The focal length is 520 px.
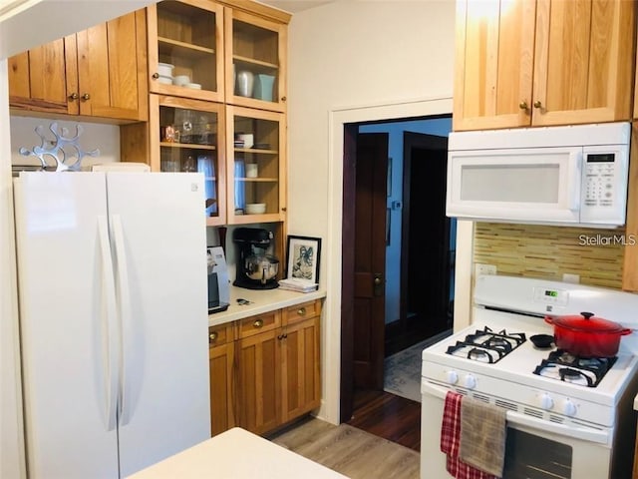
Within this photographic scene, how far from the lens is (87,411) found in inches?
80.2

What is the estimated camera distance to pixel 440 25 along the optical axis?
108 inches

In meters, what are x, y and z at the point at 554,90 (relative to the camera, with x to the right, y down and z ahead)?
(0.93, -0.59, 2.04)

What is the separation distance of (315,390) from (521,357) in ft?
5.55

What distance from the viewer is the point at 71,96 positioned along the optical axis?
2.43 meters

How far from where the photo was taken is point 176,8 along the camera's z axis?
2.95 metres

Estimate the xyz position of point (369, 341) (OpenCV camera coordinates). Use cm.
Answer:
(39, 79, 399)

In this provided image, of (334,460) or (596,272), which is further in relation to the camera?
(334,460)

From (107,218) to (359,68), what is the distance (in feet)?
5.93

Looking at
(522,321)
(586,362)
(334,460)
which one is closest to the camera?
(586,362)

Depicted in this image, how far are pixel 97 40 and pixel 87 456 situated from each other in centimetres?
189

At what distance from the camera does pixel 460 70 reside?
230cm

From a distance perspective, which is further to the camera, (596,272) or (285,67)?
(285,67)

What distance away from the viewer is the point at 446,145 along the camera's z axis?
5.61 m

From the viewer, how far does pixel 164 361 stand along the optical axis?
2.30 m

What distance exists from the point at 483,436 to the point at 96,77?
93.0 inches

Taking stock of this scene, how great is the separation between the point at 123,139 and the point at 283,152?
1.06m

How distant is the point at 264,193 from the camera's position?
3.55 metres

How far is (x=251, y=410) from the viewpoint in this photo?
3.02m

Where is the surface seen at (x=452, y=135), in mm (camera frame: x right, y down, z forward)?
(591, -463, 2293)

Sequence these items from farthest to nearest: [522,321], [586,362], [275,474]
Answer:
1. [522,321]
2. [586,362]
3. [275,474]

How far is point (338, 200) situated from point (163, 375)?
1562 mm

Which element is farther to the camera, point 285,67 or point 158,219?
point 285,67
